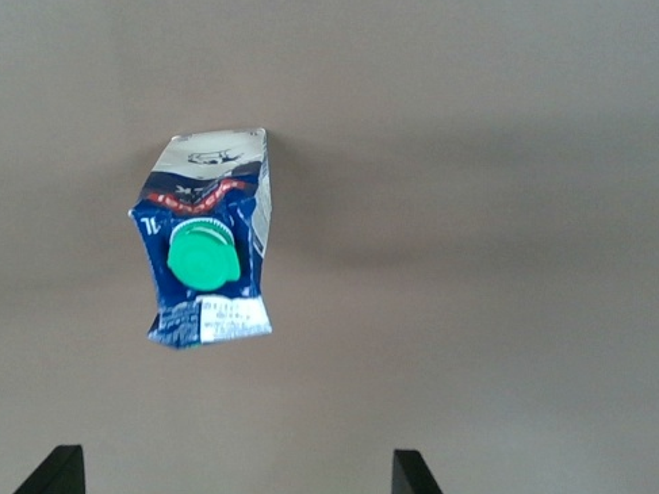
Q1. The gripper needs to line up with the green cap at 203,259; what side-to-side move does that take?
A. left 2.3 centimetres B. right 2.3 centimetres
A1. A. left 2.3 centimetres

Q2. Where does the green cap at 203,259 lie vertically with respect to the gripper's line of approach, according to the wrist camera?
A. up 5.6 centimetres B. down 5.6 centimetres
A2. A. up 5.6 centimetres

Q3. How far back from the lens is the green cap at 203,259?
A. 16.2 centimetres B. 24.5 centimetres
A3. B. 24.5 centimetres

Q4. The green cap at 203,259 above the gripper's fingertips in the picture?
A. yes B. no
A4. A. yes

